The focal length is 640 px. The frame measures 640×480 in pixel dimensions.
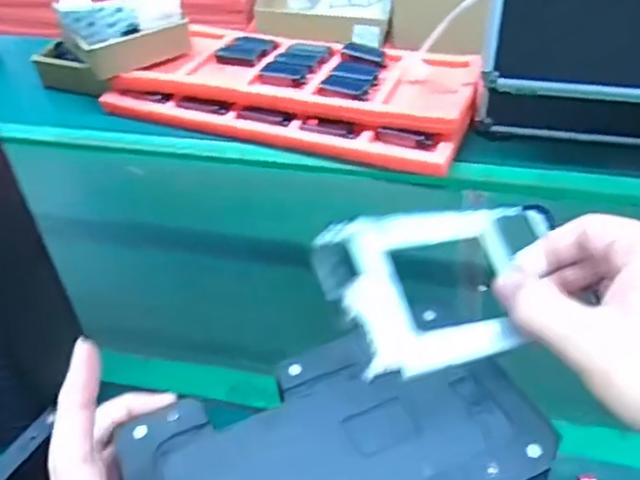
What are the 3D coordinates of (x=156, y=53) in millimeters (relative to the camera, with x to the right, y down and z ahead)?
(-282, -323, 1100)

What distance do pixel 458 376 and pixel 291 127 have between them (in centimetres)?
63.4

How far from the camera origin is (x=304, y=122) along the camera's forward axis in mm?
912

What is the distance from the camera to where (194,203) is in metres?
0.81

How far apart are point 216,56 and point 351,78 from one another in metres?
0.24

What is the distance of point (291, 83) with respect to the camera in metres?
0.96

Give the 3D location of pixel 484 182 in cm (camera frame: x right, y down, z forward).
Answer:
(20.6, -7.2, 79.5)

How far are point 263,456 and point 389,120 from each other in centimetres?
64.4

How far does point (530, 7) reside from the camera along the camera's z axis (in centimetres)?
79.9

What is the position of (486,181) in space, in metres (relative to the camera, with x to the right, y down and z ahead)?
(0.208, -0.073, 0.795)

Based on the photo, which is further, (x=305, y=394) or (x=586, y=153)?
(x=586, y=153)

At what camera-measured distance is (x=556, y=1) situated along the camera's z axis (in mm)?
783

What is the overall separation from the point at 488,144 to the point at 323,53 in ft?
1.04

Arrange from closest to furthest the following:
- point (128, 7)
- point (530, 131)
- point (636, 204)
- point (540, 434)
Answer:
point (540, 434)
point (636, 204)
point (530, 131)
point (128, 7)

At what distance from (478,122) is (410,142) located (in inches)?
4.48

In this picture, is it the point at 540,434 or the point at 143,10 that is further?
the point at 143,10

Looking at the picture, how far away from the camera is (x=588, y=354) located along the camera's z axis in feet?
0.91

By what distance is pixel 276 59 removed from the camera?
99.6 centimetres

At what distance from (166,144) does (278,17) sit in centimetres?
98.6

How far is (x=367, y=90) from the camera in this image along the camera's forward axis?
36.28 inches

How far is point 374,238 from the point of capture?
0.988 feet

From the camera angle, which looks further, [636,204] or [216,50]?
[216,50]

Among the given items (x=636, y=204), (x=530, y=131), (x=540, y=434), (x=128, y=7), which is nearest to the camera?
(x=540, y=434)
